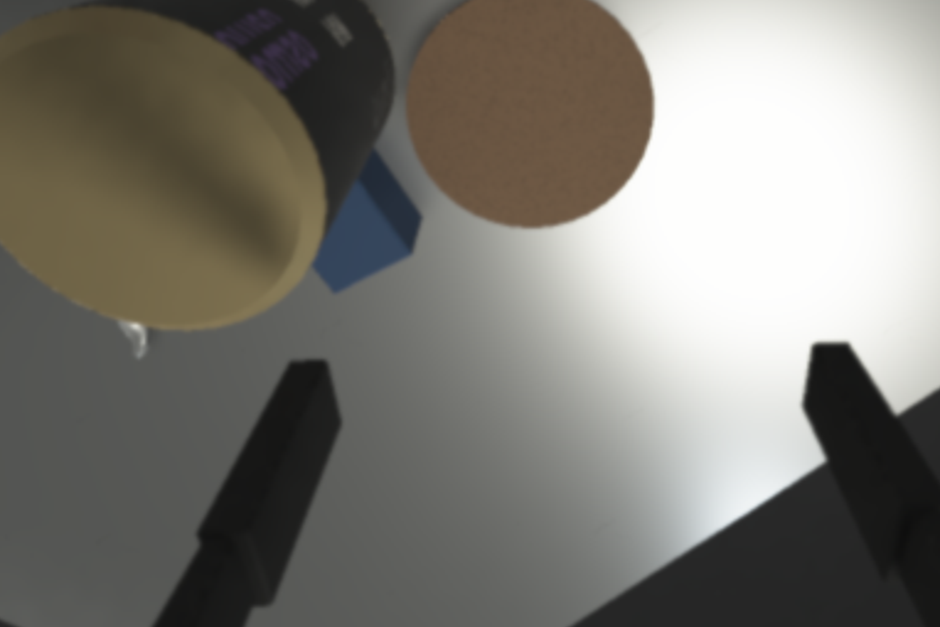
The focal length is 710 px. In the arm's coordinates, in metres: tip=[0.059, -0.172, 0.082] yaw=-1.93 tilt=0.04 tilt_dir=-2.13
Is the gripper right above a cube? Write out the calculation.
Cube: at (367, 229)
Where the gripper would land: (546, 140)
Error right in the picture ≈ -0.062 m
Error up in the picture ≈ -0.019 m
Picture right, in the arm's axes = (cos(yaw), sin(yaw)) = (cos(-1.93), sin(-1.93)) = (-0.352, -0.936)
Picture up, in the arm's axes = (-sin(yaw), cos(yaw)) = (0.936, -0.352)
Move = error right × picture right + error up × picture up = -0.062 × (-0.352, -0.936) + (-0.019) × (0.936, -0.352) = (0.004, 0.065) m
New position = tip + move = (0.059, -0.172) + (0.004, 0.065) = (0.063, -0.107) m
Distance to move = √(0.004² + 0.065²) = 0.065 m
Lined up (within 0.02 m)? 0.065 ≥ 0.02, so no
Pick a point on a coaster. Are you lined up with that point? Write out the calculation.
Coaster: at (530, 106)
Where the gripper would land: (546, 140)
Error right in the picture ≈ -0.005 m
Error up in the picture ≈ 0.013 m
Picture right, in the arm's axes = (cos(yaw), sin(yaw)) = (cos(-1.93), sin(-1.93)) = (-0.352, -0.936)
Picture up, in the arm's axes = (-sin(yaw), cos(yaw)) = (0.936, -0.352)
Move = error right × picture right + error up × picture up = -0.005 × (-0.352, -0.936) + 0.013 × (0.936, -0.352) = (0.014, 0.000) m
New position = tip + move = (0.059, -0.172) + (0.014, 0.000) = (0.073, -0.172) m
Distance to move = √(0.014² + 0.000²) = 0.014 m
Lined up (within 0.02 m)? 0.014 < 0.02, so yes
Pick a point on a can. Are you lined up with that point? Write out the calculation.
Can: at (178, 138)
Where the gripper would land: (546, 140)
Error right in the picture ≈ -0.076 m
Error up in the picture ≈ 0.041 m
Picture right, in the arm's axes = (cos(yaw), sin(yaw)) = (cos(-1.93), sin(-1.93)) = (-0.352, -0.936)
Picture up, in the arm's axes = (-sin(yaw), cos(yaw)) = (0.936, -0.352)
Move = error right × picture right + error up × picture up = -0.076 × (-0.352, -0.936) + 0.041 × (0.936, -0.352) = (0.065, 0.057) m
New position = tip + move = (0.059, -0.172) + (0.065, 0.057) = (0.124, -0.115) m
Distance to move = √(0.065² + 0.057²) = 0.086 m
Lined up (within 0.02 m)? 0.086 ≥ 0.02, so no
